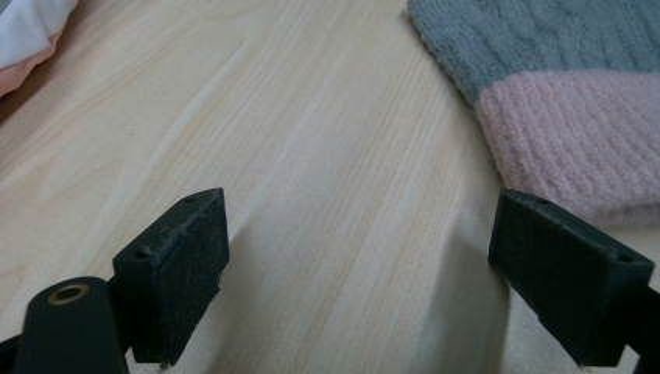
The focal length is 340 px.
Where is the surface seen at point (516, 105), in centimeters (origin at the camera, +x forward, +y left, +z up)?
(10.8, -6.0, 2.7)

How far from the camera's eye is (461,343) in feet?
0.302

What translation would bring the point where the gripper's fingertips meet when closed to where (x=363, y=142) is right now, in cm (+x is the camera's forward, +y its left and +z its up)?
(0.9, -0.2, 2.4)

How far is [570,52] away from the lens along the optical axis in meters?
0.121

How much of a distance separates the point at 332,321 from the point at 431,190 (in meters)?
0.053

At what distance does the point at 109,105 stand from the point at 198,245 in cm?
9.1

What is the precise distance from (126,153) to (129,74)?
40mm

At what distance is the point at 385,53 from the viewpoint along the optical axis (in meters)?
0.145

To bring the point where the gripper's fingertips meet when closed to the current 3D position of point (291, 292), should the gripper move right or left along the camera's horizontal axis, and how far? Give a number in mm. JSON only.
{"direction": "left", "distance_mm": 21}

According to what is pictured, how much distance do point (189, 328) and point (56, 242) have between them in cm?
6.5

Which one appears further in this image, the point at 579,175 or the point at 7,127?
the point at 7,127

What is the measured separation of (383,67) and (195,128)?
7.9cm

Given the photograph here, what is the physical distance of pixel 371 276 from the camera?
10.0cm

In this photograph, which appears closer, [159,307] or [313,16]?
[159,307]

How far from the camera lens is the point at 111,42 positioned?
147 millimetres

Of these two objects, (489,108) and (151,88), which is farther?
(151,88)

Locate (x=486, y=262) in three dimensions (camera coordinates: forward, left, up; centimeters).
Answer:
(10.3, -4.8, -2.3)

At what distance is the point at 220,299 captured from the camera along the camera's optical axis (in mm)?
97

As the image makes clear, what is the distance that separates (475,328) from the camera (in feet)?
0.308

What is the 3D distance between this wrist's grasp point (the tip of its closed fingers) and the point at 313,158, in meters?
0.024

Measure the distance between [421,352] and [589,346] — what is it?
0.040 m

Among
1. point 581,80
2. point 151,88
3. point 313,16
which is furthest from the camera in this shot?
point 313,16

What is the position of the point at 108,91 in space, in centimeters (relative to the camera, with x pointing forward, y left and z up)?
(13.3, 8.8, 3.8)

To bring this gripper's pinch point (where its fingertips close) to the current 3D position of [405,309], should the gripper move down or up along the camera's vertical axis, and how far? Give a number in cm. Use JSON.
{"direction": "down", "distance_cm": 2.7}

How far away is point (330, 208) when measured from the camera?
0.363 ft

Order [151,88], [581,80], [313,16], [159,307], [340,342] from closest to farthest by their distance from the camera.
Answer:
1. [159,307]
2. [340,342]
3. [581,80]
4. [151,88]
5. [313,16]

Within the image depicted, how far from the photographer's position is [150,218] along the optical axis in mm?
108
